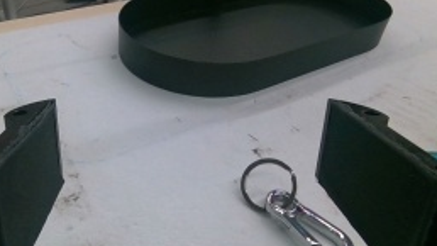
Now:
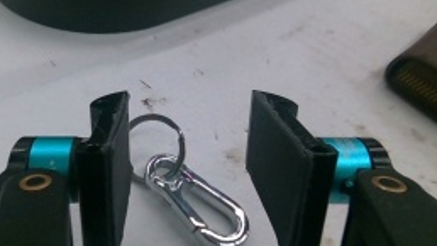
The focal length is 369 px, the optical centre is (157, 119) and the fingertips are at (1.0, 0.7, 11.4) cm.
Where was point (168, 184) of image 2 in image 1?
[287, 212]
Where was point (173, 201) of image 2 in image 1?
[292, 224]
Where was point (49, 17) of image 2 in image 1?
[171, 84]
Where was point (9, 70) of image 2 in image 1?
[146, 124]
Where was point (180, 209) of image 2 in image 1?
[298, 231]
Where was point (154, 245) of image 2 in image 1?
out of view
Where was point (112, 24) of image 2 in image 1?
[220, 90]
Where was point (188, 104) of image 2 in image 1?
[290, 154]
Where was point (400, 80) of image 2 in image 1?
out of view
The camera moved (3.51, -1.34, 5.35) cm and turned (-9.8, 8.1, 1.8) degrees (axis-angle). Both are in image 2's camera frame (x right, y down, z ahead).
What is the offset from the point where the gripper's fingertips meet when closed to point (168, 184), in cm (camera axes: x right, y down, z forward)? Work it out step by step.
Same point in image 1: (287, 212)
Lens distortion: small
With the camera's turn undone = (287, 212) rotated by (9.8, -8.1, -1.8) degrees = (230, 142)
Disparity in x = 230 − 168 = 62 px
Pixels from centre = 230 − 157 = 73 px
Depth = (focal length × move right − pixels from centre × move ahead) / disparity = (369 × 3.51 − 73 × 5.35) / 62 = (1295.19 − 390.55) / 62 = 904.64 / 62 = 14.6 cm
Right of the camera = (x − centre x) × depth / focal length = (168 − 157) × 14.6 / 369 = 0.4 cm
Down from the camera = (y − centre y) × depth / focal length = (184 − 119) × 14.6 / 369 = 2.6 cm
From the fingertips = (right, down, depth) − fingertips = (0.4, 2.6, 14.6) − (1.0, 0.7, 11.4) = (-0.6, 1.9, 3.2) cm
Between the fingers? no
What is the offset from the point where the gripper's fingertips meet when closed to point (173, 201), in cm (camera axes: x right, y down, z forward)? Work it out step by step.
Same point in image 1: (292, 224)
Lens distortion: small
With the camera's turn undone = (292, 224) rotated by (9.8, -8.1, -1.8) degrees = (234, 152)
Disparity in x = 234 − 173 = 61 px
Pixels from centre = 234 − 157 = 77 px
Depth = (focal length × move right − pixels from centre × move ahead) / disparity = (369 × 3.51 − 77 × 5.35) / 61 = (1295.19 − 411.95) / 61 = 883.24 / 61 = 14.5 cm
Right of the camera = (x − centre x) × depth / focal length = (173 − 157) × 14.5 / 369 = 0.6 cm
Down from the camera = (y − centre y) × depth / focal length = (201 − 119) × 14.5 / 369 = 3.2 cm
From the fingertips = (right, down, depth) − fingertips = (0.6, 3.2, 14.5) − (1.0, 0.7, 11.4) = (-0.4, 2.5, 3.1) cm
Between the fingers? no
